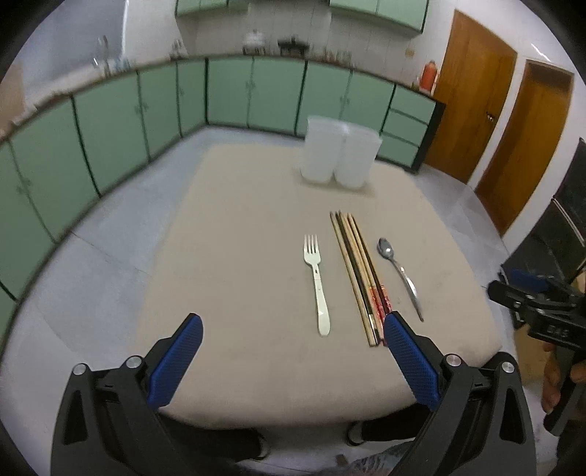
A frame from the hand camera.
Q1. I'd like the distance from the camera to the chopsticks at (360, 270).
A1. ~308 mm

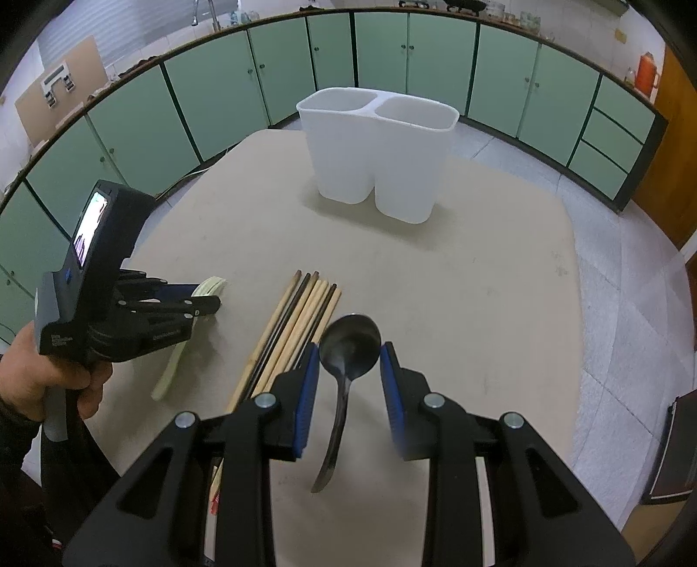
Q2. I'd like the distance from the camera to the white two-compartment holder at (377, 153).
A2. ~219 mm

